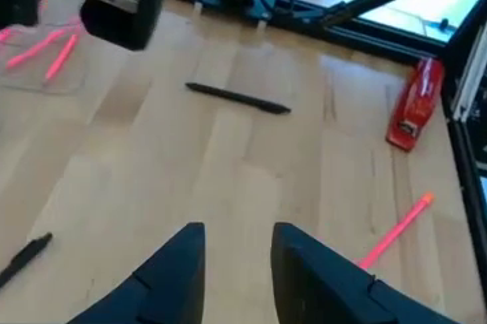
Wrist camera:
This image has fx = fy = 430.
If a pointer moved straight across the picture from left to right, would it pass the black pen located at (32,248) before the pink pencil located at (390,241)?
yes

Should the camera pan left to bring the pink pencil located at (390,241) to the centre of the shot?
no

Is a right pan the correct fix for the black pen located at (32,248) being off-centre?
no

